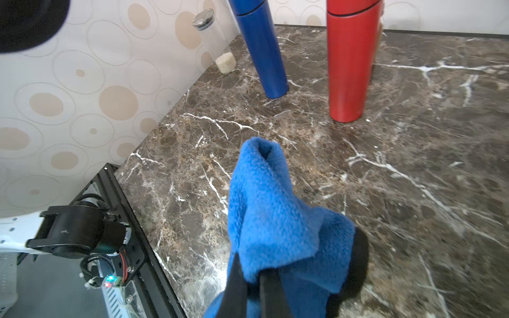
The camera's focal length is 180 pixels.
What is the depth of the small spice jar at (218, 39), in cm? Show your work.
Physical span ≈ 5.8 cm
Edges: (207, 45), (225, 37)
Span in pixels = √((225 - 207)² + (45 - 37)²) = 20 px
Distance from the camera = focal length · physical span / span in pixels = 180 · 5.8 / 20 = 52.2 cm
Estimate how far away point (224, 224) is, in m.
0.357
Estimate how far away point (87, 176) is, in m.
0.595
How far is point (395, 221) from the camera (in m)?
0.261
